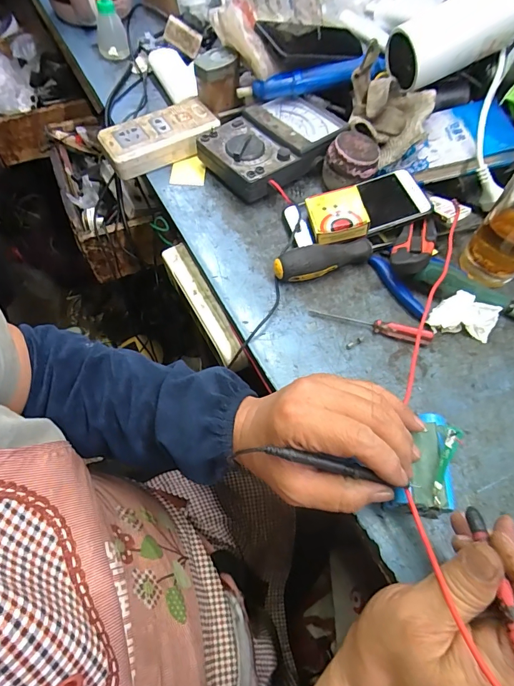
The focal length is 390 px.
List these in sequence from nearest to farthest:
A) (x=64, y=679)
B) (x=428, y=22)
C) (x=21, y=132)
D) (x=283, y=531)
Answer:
1. (x=64, y=679)
2. (x=428, y=22)
3. (x=283, y=531)
4. (x=21, y=132)

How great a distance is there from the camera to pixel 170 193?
50.3 centimetres

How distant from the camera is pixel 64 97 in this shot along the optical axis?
808mm

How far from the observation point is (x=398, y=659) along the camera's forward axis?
8.27 inches

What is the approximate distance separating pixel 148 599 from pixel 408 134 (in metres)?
0.552

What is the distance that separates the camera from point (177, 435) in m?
0.308

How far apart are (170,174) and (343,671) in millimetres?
547

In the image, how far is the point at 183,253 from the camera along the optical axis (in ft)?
1.588

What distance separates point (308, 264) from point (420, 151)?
23.0 centimetres

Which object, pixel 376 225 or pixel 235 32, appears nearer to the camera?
pixel 376 225

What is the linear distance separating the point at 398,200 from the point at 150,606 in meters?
0.466

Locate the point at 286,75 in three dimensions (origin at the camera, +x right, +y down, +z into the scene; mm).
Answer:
(37, -345, 512)

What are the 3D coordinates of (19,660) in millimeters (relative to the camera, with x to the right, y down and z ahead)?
(-100, 133, 157)

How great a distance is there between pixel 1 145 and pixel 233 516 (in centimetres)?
84.8

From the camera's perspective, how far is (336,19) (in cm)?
58.5

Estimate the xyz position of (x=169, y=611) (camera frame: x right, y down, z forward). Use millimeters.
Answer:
(-69, 211, 297)

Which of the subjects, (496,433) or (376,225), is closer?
(496,433)

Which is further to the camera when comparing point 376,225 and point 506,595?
point 376,225

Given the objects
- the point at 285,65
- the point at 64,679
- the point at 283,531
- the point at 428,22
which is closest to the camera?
the point at 64,679

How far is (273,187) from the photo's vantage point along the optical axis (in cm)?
48.2

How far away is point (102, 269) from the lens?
2.065 feet

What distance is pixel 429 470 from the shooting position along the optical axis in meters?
0.283

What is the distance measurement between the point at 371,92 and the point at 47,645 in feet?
1.978
